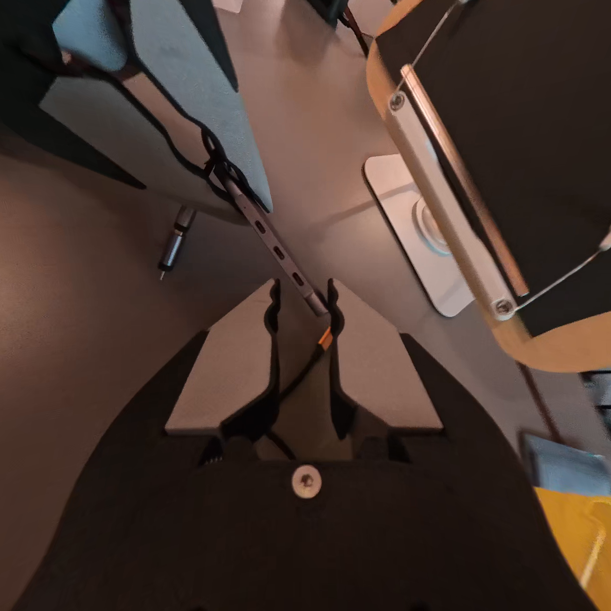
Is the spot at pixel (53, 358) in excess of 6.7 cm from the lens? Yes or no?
yes
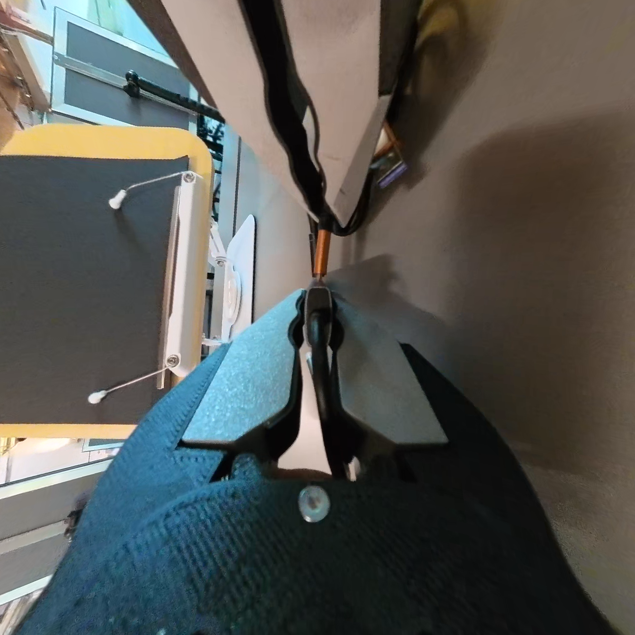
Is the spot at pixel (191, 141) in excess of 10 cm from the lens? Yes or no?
yes
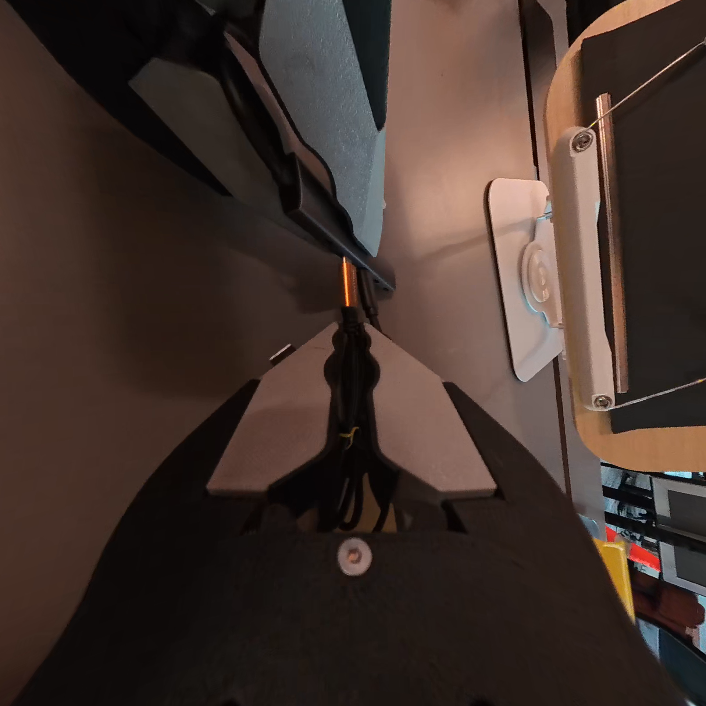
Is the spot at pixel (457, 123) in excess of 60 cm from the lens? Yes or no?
no
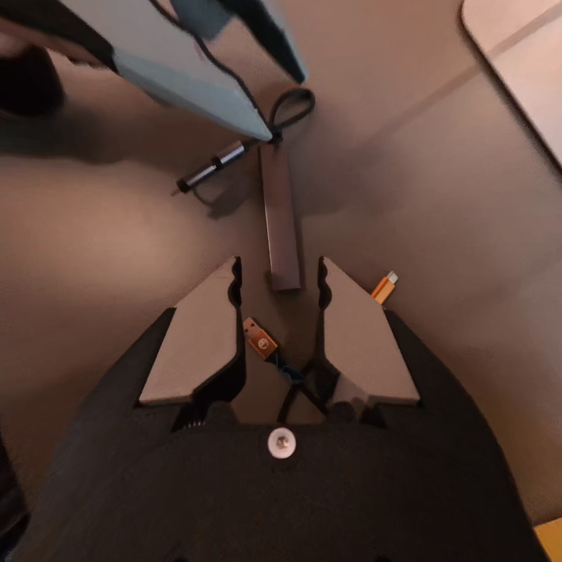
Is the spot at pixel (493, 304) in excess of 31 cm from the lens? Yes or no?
no
